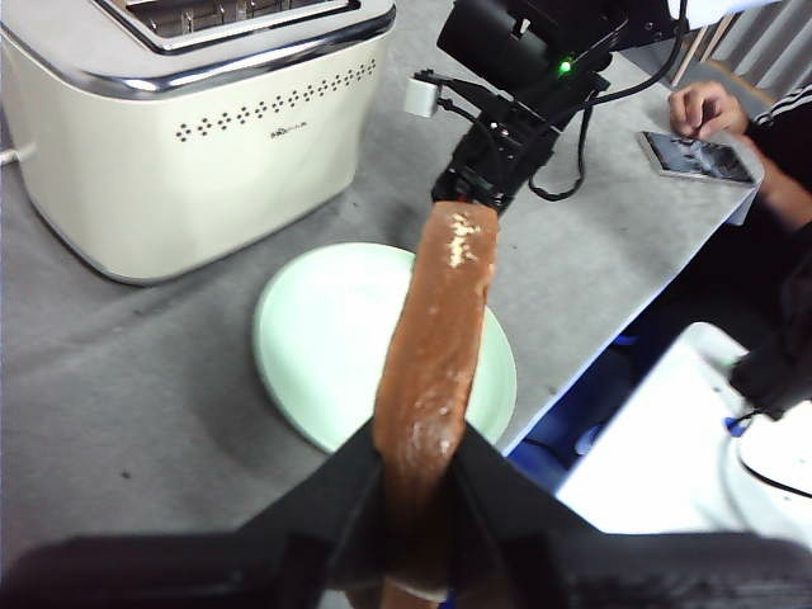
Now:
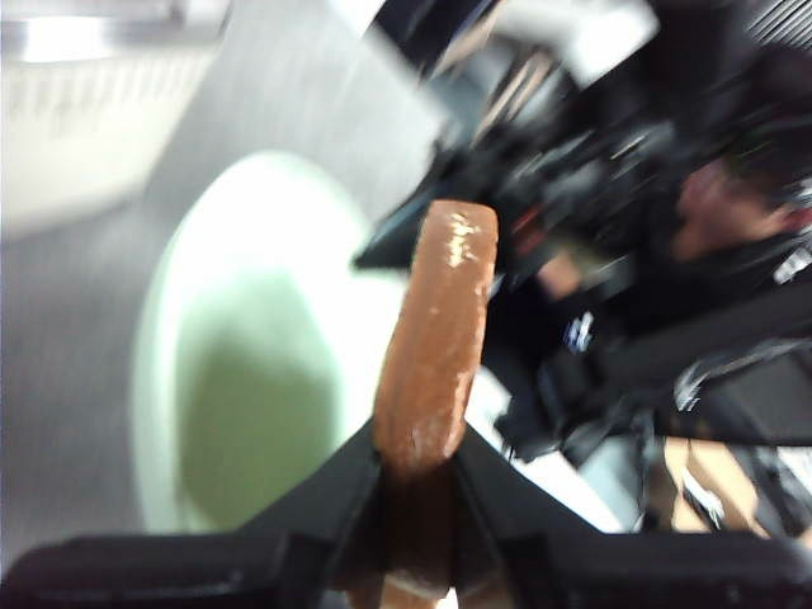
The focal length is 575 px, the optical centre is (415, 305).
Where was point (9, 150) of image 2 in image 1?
[242, 173]
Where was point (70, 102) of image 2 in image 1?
[278, 122]
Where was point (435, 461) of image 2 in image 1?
moved
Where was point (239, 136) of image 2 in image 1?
[421, 132]
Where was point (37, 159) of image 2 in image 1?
[263, 177]
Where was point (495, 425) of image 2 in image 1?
[731, 374]
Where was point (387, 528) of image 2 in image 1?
on the gripper
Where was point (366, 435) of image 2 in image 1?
on the gripper
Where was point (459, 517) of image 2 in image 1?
on the gripper
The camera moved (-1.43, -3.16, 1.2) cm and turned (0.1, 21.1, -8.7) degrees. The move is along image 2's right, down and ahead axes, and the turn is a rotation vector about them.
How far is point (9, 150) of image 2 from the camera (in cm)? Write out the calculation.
Match in image 1: (242, 173)
Lens distortion: small
Corrected for the turn = (242, 173) rotated by (-0.1, -21.1, 8.7) degrees = (-1, 99)
Disparity in y = 99 − 150 = -51 px
Pixels from centre = 99 − 305 = -206 px
Depth = (focal length × move down − pixels from centre × move ahead) / disparity = (575 × (-3.16) − (-206) × 1.2) / (-51) = (-1817 − (-247.2)) / (-51) = -1569.8 / (-51) = 30.8 cm
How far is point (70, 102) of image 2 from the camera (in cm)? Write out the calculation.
Match in image 1: (278, 122)
Lens distortion: small
Corrected for the turn = (278, 122) rotated by (-0.1, -21.1, 8.7) degrees = (58, 53)
Disparity in y = 53 − 102 = -49 px
Pixels from centre = 53 − 305 = -252 px
Depth = (focal length × move down − pixels from centre × move ahead) / disparity = (575 × (-3.16) − (-252) × 1.2) / (-49) = (-1817 − (-302.4)) / (-49) = -1514.6 / (-49) = 30.9 cm
